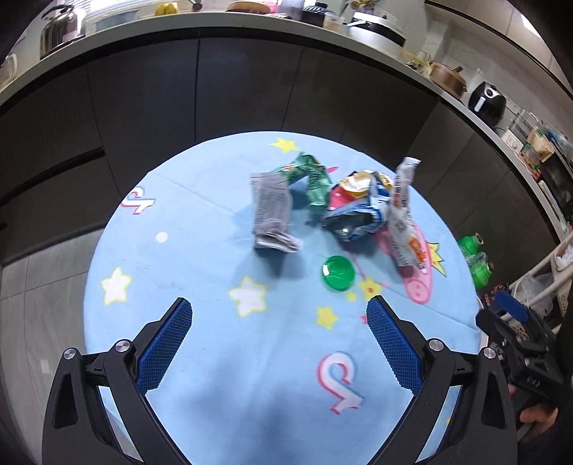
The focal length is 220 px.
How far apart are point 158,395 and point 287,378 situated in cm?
11.3

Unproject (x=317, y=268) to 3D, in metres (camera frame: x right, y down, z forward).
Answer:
(0.038, 0.030, 0.231)

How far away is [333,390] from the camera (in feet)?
0.530

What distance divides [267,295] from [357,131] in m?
1.031

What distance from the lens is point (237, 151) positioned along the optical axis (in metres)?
0.314

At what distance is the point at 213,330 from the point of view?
17.3 centimetres

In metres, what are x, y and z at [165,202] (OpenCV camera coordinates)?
(-0.139, -0.045, 0.234)

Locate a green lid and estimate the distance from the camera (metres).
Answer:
(338, 273), 0.227 metres

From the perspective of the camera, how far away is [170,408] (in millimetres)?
123

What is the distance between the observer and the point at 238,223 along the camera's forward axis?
242mm

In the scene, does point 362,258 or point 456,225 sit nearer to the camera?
point 362,258

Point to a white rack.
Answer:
(552, 265)

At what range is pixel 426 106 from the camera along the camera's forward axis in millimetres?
930

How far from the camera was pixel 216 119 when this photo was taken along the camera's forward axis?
2.100ft

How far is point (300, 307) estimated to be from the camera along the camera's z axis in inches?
8.01

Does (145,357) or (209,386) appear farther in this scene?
(209,386)

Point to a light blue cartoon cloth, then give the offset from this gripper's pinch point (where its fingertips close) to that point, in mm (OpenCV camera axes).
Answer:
(222, 376), offset (-48, 78, 22)

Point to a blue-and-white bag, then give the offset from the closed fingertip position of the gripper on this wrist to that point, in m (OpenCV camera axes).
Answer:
(362, 211), offset (0.081, -0.064, 0.078)

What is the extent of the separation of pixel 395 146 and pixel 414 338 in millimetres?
1446

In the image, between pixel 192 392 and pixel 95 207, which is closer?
pixel 192 392

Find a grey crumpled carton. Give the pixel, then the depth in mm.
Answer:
(270, 211), 205 mm

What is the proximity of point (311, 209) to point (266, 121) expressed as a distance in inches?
25.22

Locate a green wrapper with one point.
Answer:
(313,177)
